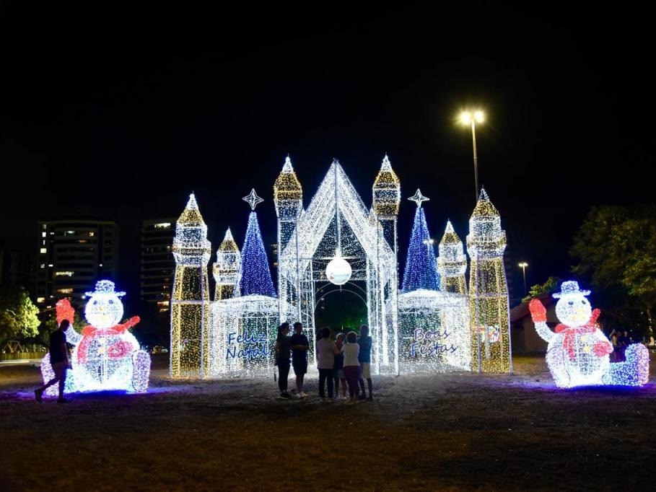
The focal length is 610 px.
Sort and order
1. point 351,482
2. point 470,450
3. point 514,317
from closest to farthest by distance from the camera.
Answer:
point 351,482
point 470,450
point 514,317

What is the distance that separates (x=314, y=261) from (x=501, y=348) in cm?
935

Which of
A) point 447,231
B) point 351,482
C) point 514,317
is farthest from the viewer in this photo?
point 514,317

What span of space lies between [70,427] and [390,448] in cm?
458

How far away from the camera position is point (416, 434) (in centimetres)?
768

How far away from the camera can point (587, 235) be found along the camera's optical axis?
106 feet

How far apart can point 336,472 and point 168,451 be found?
2.10m

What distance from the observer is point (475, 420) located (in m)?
8.71

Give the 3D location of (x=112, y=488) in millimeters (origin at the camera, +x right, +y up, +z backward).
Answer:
(-1880, -2110, -5347)

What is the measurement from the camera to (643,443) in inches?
272

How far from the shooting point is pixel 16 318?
38.6 m

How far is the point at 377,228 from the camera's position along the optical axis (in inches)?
683

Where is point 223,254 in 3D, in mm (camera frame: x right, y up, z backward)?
(-3791, -302, -22195)

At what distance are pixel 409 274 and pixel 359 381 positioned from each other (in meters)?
10.2

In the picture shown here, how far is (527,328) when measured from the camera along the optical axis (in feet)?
134

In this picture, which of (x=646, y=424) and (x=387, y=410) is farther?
(x=387, y=410)

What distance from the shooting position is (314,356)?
71.7 feet

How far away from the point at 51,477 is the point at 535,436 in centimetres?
540

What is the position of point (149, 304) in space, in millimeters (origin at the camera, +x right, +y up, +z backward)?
(-20978, -6900, -71900)

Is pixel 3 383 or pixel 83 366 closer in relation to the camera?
pixel 83 366

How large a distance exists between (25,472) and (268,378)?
11242mm

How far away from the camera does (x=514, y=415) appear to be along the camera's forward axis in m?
9.10

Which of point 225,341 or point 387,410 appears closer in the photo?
point 387,410
